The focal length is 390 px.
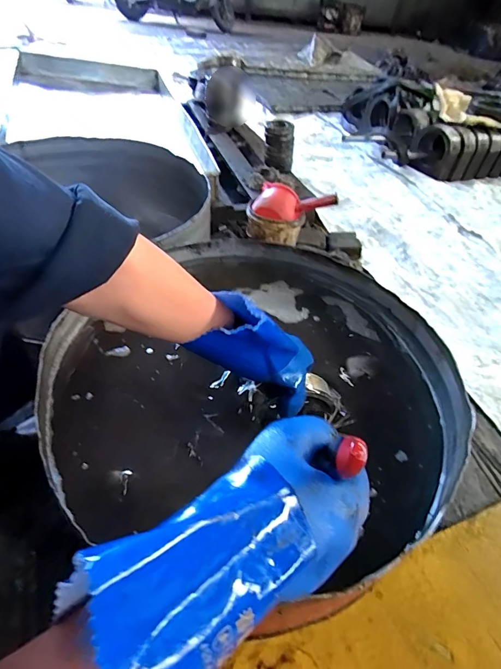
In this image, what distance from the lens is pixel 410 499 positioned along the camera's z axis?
1.540ft

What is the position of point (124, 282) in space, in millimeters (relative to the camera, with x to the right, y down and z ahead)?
(-109, -45, 335)

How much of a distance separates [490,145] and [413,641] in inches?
86.36

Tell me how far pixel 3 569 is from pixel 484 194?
7.637 ft

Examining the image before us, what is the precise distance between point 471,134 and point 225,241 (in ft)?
5.816

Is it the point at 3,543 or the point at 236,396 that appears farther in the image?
the point at 3,543

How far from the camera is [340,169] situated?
81.14 inches

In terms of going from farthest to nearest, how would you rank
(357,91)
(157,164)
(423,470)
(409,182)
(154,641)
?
(357,91), (409,182), (157,164), (423,470), (154,641)

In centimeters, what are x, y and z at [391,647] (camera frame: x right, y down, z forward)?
(22.7, 50.3, 62.1)

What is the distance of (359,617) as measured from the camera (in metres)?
0.649

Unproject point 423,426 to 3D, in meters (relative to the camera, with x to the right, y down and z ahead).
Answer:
(0.248, 0.131, 0.553)

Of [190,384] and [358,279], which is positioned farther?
[358,279]

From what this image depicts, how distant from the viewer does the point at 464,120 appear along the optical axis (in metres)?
1.991

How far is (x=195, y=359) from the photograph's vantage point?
1.963 ft

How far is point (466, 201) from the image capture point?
1887mm

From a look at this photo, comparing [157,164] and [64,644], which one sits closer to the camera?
[64,644]

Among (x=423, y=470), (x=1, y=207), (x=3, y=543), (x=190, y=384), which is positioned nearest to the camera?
(x=1, y=207)

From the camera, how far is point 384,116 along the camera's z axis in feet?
7.474

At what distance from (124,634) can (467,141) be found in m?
2.334

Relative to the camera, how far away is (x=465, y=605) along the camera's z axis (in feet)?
2.194

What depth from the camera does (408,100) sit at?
7.429ft

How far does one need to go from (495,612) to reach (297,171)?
6.049ft

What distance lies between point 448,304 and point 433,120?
1.302 m
